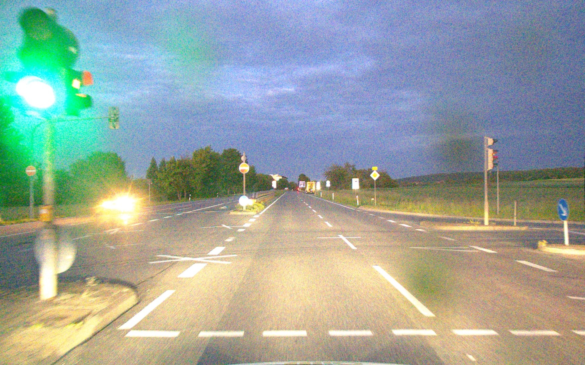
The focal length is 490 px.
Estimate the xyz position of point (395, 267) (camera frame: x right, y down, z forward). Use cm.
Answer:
(199, 169, 994)

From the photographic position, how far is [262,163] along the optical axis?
30.7 meters

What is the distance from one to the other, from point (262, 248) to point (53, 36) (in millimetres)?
7983

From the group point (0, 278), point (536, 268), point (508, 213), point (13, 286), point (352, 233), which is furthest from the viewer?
point (508, 213)

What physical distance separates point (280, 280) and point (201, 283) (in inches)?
51.8

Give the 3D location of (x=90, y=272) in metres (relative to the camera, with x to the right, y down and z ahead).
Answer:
(-3.82, 1.64, 9.10)

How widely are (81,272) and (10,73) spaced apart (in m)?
4.11

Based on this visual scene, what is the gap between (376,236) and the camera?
650 inches

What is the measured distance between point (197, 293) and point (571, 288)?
603cm

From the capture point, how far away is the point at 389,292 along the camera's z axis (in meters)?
7.51

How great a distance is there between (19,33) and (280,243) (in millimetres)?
9817

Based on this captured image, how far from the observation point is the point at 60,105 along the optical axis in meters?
6.09

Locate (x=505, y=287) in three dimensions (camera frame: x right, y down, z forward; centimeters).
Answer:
(337, 168, 797)

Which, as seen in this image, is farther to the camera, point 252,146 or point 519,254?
point 252,146

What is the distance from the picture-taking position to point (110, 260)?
422 inches

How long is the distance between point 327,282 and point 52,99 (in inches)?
191

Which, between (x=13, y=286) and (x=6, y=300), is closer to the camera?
(x=6, y=300)

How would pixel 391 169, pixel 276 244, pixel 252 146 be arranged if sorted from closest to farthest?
pixel 276 244, pixel 252 146, pixel 391 169

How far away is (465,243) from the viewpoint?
1468cm

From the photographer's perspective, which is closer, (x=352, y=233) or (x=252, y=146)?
(x=352, y=233)

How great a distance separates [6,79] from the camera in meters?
6.01

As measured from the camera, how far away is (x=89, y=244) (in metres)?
14.1

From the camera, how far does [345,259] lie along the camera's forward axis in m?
11.0
